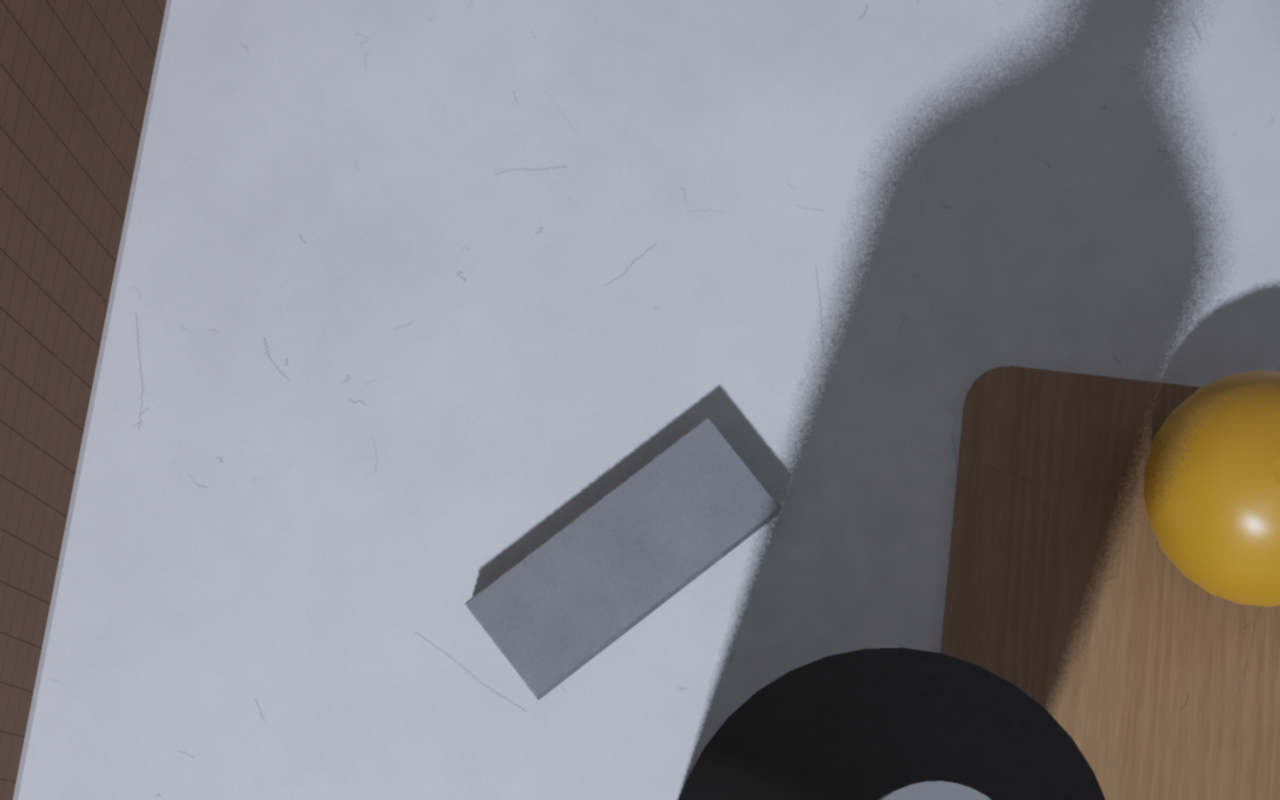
- What distance separates the block from the camera?
- 73.6cm.
- How far does the block extend at its longest?
- 8.6cm.
- Would a 2cm slot accommodate the block widthwise?
- No.
